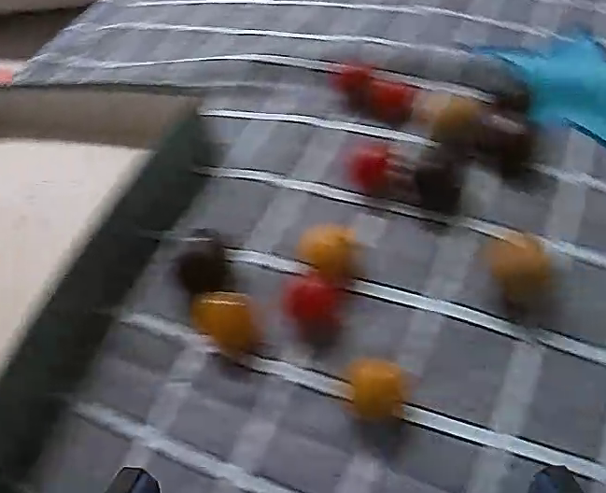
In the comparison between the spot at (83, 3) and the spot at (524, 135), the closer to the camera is the spot at (524, 135).
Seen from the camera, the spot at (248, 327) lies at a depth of 209 mm.
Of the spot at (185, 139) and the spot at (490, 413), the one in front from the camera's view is the spot at (490, 413).
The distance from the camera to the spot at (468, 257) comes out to 221 mm.
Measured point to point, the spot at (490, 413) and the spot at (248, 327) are 91 mm apart.
